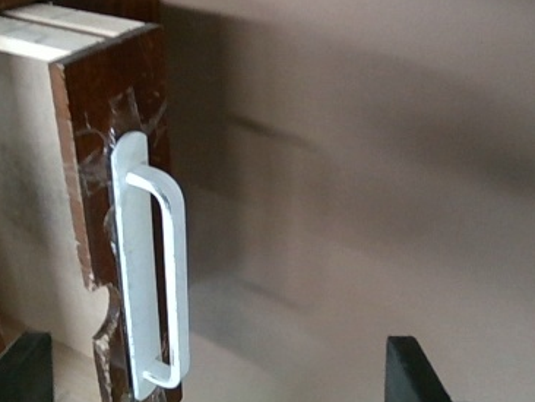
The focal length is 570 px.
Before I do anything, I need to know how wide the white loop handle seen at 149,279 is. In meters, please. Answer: 0.04 m.
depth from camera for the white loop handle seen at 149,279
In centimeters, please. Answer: 36 cm.
